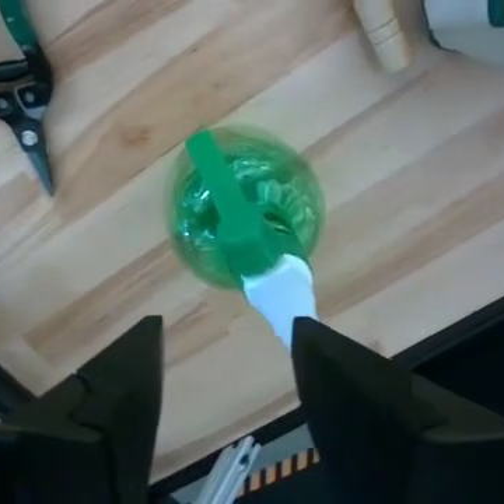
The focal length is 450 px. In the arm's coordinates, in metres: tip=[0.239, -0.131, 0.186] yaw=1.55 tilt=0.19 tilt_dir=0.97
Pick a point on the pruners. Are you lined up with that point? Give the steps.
Pruners: pixel (6, 86)
Going straight down, the gripper lands at: (159, 156)
Offset right in the image ≈ -0.080 m
Offset up in the image ≈ 0.042 m
Image right, in the arm's axes = (cos(yaw), sin(yaw)) = (cos(1.55), sin(1.55)) = (0.021, 1.000)
Image up, in the arm's axes = (-sin(yaw), cos(yaw)) = (-1.000, 0.021)
Move = offset right × image right + offset up × image up = -0.080 × (0.021, 1.000) + 0.042 × (-1.000, 0.021) = (-0.044, -0.079) m
Target = tip + move = (0.239, -0.131) + (-0.044, -0.079) = (0.195, -0.210) m
Distance to move = √((-0.044)² + (-0.079)²) = 0.090 m
Lined up (within 0.02 m)? 0.090 ≥ 0.02, so no
